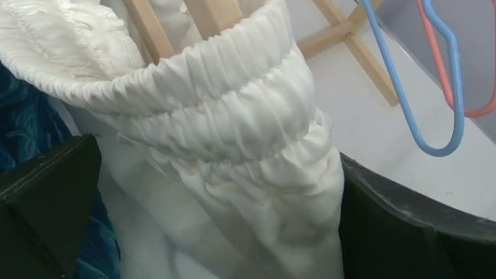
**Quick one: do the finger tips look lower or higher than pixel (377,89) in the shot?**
lower

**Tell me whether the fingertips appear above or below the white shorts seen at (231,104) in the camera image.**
below

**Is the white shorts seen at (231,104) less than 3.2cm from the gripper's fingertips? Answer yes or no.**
no

